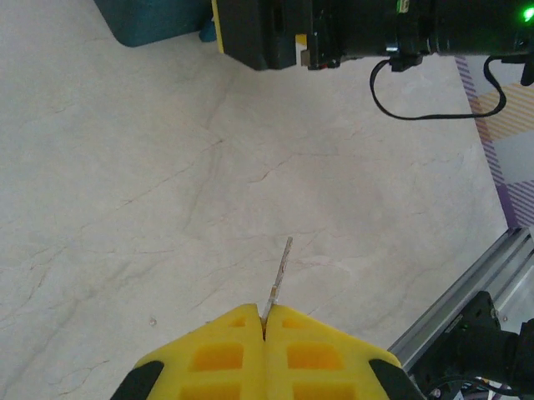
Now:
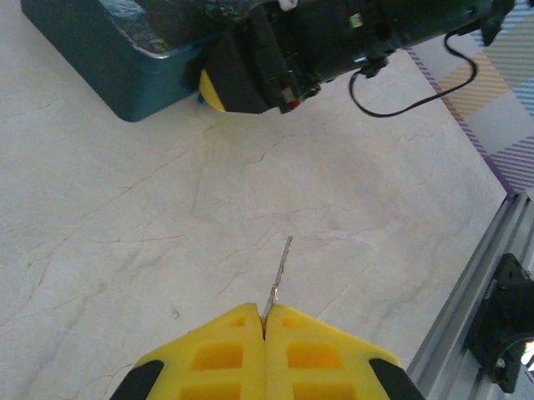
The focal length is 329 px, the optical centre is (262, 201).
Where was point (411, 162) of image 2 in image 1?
[417, 188]
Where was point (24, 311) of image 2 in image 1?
[24, 308]
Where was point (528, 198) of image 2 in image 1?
[529, 235]
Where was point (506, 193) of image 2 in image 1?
[507, 227]
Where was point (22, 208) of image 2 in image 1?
[30, 215]
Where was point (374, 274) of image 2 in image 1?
[344, 300]
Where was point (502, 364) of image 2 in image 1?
[437, 394]
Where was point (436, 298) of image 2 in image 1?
[398, 327]
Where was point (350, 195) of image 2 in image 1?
[343, 221]
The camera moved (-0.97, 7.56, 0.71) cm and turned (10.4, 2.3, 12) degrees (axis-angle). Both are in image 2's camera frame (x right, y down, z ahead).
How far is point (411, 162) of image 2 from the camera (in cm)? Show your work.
In image 1: (417, 188)
Lens distortion: small
With the camera's turn undone = (417, 188) rotated by (-10.4, -2.3, -12) degrees = (402, 217)
Parallax in y = 217 − 162 = 55 px
Pixels from centre = 217 − 201 = 16 px
Depth = (focal length × move down − pixels from centre × move ahead) ÷ parallax = (329 × 7.56 − 16 × 0.71) ÷ 55 = (2487.24 − 11.36) ÷ 55 = 2475.88 ÷ 55 = 45.0 cm
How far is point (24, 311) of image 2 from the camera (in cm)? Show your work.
In image 1: (24, 308)
Lens distortion: small
With the camera's turn undone = (24, 308) rotated by (-10.4, -2.3, -12) degrees = (16, 440)
Parallax in y = 440 − 311 = 129 px
Pixels from centre = 440 − 201 = 239 px
Depth = (focal length × move down − pixels from centre × move ahead) ÷ parallax = (329 × 7.56 − 239 × 0.71) ÷ 129 = (2487.24 − 169.69) ÷ 129 = 2317.55 ÷ 129 = 18.0 cm
